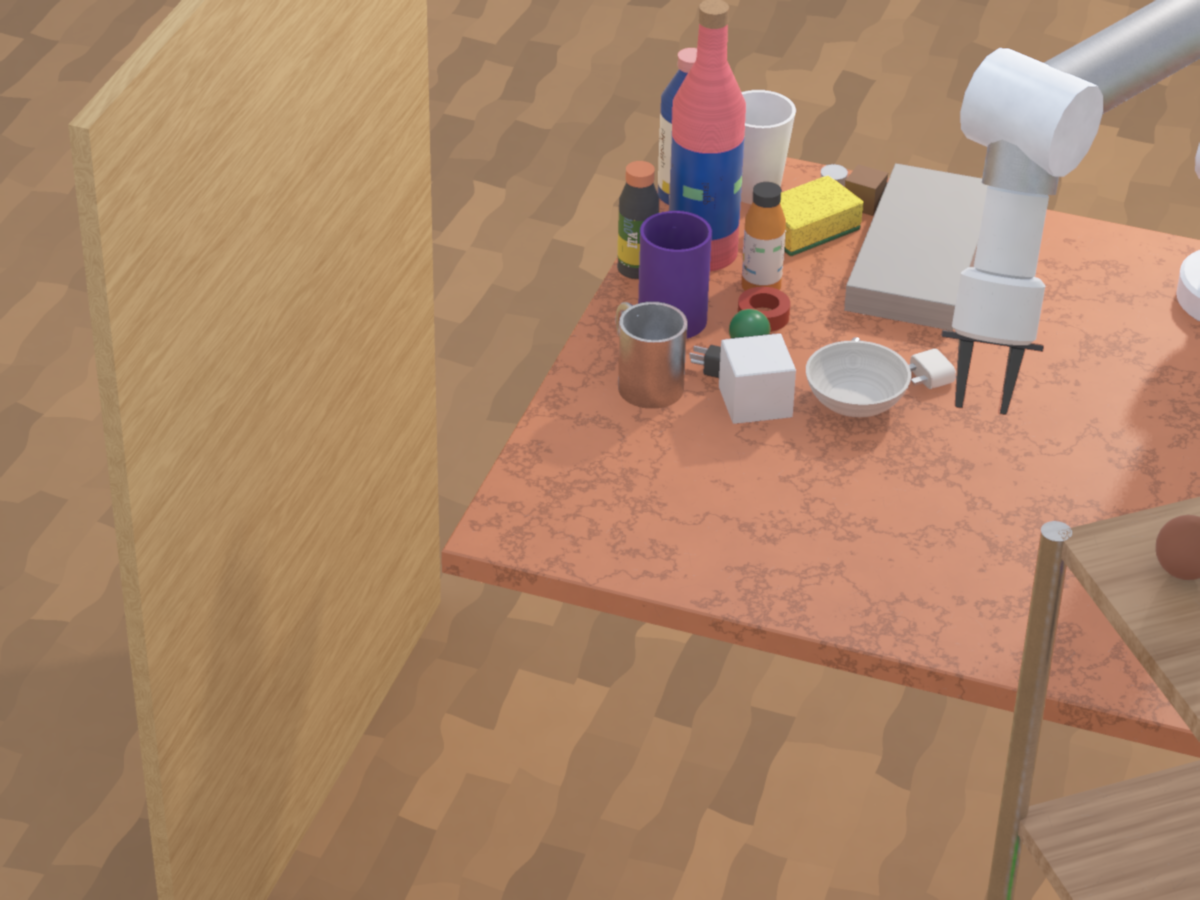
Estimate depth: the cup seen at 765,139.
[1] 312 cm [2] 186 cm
1
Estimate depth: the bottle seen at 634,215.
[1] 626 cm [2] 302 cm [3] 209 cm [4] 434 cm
2
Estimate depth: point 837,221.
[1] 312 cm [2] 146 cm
1
